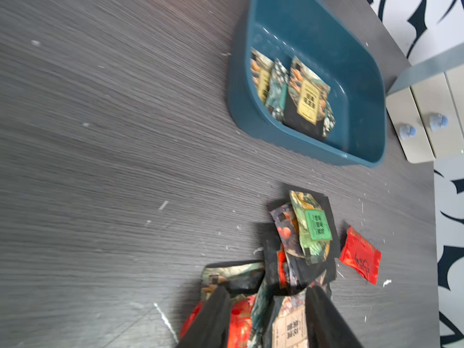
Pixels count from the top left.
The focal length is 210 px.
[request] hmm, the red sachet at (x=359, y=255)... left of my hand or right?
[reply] Easy: right.
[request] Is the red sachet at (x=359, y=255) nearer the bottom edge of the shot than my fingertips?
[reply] No.
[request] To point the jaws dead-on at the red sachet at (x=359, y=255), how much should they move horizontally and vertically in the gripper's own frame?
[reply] You'd move 0.157 m right and 0.162 m down.
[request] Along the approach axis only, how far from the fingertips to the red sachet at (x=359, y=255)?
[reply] About 0.188 m along the axis.
